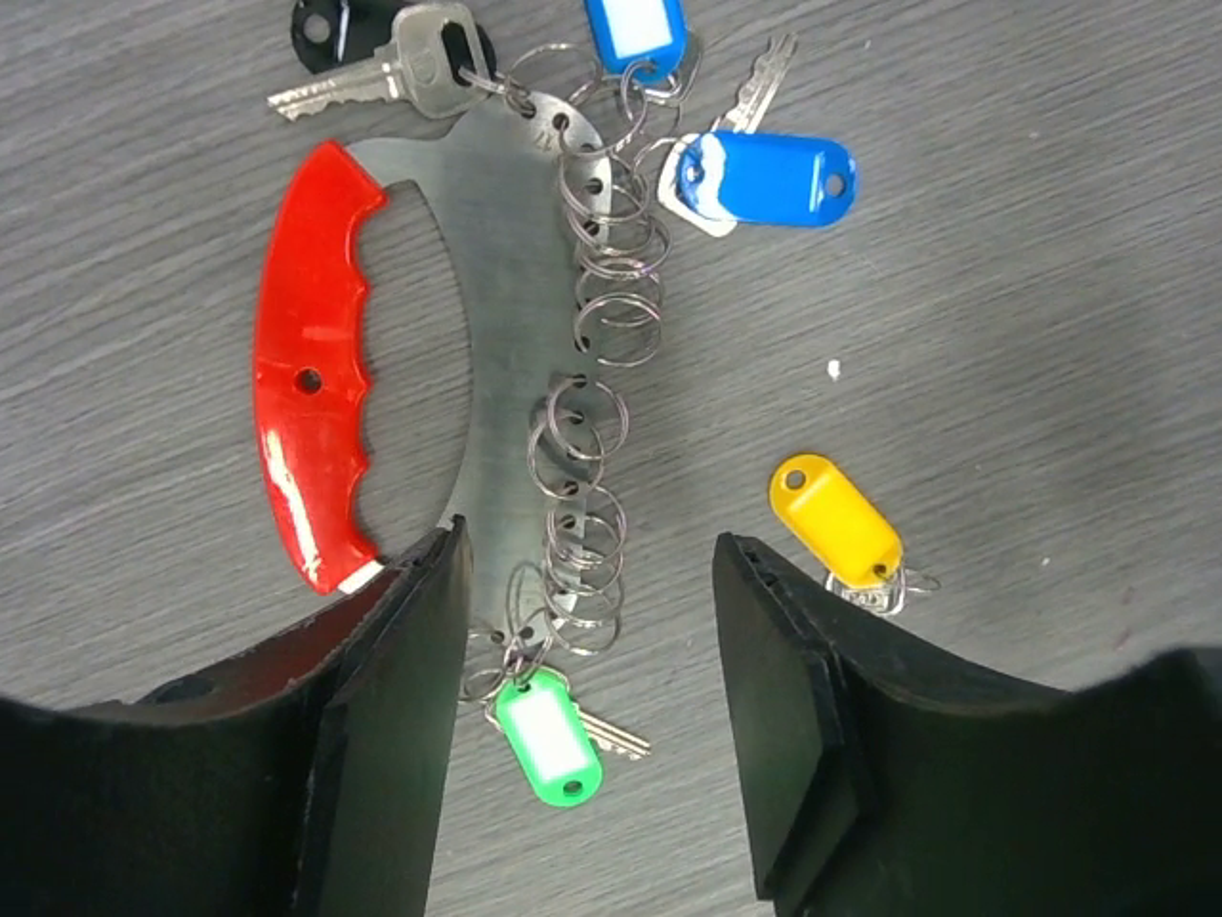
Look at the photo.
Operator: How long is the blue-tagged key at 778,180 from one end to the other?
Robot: 4.9 centimetres
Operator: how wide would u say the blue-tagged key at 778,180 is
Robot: 2.2 centimetres
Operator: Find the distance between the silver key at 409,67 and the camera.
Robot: 18.0 centimetres
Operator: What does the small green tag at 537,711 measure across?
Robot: 2.2 centimetres
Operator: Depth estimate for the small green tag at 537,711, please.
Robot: 22.4 centimetres
